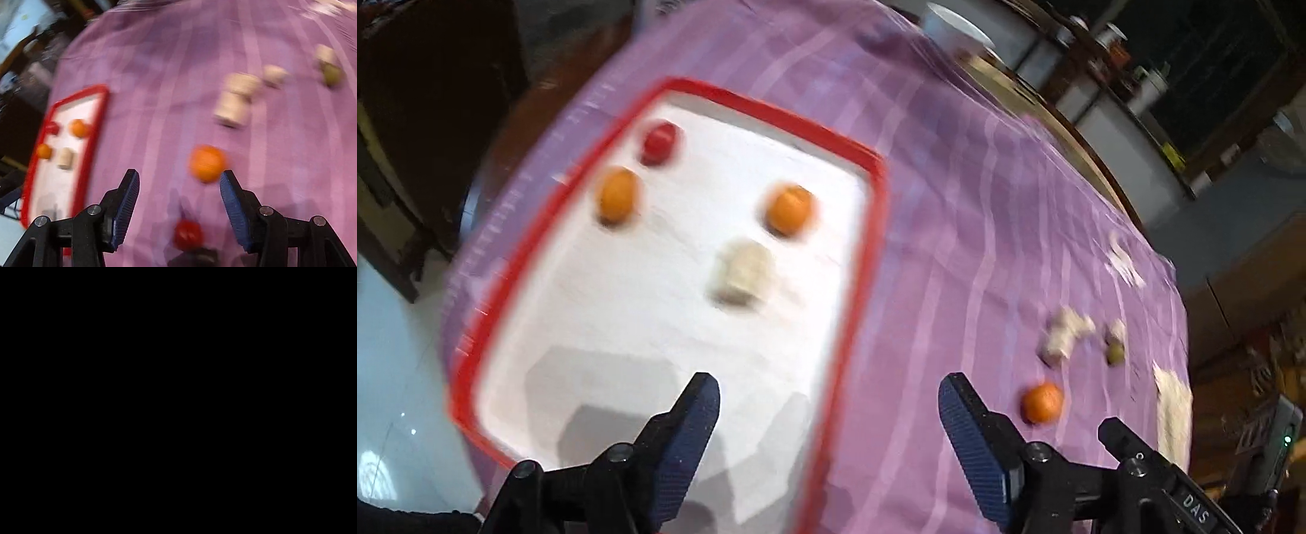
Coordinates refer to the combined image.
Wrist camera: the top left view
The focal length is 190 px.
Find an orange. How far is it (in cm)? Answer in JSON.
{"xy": [207, 163], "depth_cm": 16.7}
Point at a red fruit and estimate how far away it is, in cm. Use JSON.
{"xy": [187, 234], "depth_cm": 14.4}
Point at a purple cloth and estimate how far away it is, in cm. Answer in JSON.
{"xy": [289, 173], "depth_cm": 15.1}
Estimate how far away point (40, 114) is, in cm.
68.2
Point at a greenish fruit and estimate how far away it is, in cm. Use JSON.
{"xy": [332, 74], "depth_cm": 15.8}
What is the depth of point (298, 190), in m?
0.140
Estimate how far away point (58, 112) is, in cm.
40.7
